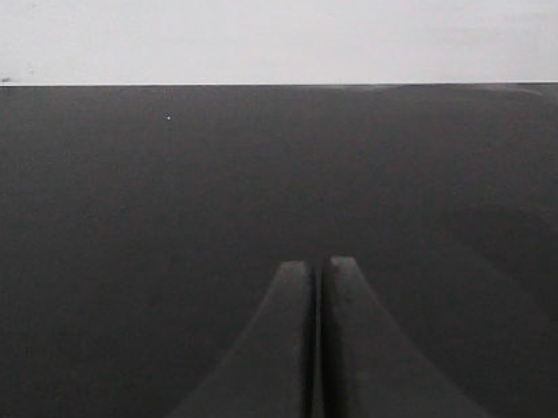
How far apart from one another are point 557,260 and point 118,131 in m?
0.454

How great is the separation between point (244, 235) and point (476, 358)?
202mm

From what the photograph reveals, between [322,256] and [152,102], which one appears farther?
[152,102]

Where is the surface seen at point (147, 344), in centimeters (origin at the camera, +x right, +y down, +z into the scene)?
(-7.7, 8.0, 41.0)

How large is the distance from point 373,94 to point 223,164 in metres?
0.265

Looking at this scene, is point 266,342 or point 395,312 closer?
point 266,342

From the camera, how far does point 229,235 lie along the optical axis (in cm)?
51.9

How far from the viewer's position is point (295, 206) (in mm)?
561

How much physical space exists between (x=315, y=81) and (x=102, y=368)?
0.554 metres

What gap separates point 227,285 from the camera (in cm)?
46.2

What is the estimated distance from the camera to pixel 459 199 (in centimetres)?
56.7

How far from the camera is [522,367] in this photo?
0.385 metres

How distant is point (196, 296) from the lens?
452mm

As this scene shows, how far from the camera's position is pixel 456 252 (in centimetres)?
49.4

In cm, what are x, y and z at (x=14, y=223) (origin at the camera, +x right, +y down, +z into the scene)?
(-20.9, 1.1, 54.4)

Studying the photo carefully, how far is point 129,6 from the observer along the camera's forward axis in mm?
816

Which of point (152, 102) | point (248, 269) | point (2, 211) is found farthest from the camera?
point (152, 102)

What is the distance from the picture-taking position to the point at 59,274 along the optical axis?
1.570 ft

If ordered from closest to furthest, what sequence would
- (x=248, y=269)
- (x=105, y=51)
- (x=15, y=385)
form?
1. (x=15, y=385)
2. (x=248, y=269)
3. (x=105, y=51)

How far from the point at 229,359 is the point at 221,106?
0.706 meters

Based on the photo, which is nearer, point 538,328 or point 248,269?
point 538,328

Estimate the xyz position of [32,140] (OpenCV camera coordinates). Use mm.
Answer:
(-251, -71, 694)

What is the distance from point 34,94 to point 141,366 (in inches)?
21.12
